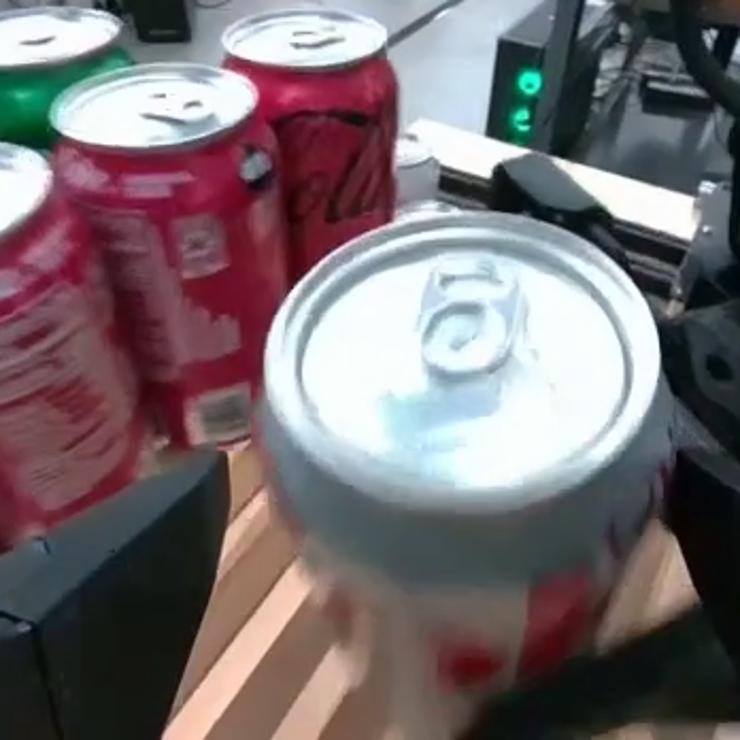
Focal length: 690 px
The displacement from the fingertips to the red can at [309, 52] in the end-effector frame is 1.5 inches left, 2.9 inches up and 5.8 inches forward.
Distance from the fingertips to the silver diet cola can at [464, 413]: 0.9 inches.
